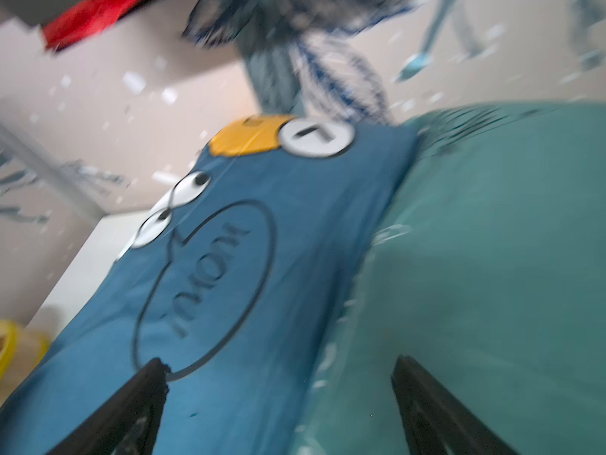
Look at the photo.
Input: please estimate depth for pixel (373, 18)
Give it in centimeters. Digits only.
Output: 34.4
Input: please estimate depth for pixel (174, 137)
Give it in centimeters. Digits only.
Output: 50.0
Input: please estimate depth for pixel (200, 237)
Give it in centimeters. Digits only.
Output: 26.2
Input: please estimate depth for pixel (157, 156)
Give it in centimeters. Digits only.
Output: 53.6
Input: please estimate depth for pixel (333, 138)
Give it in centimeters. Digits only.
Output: 32.6
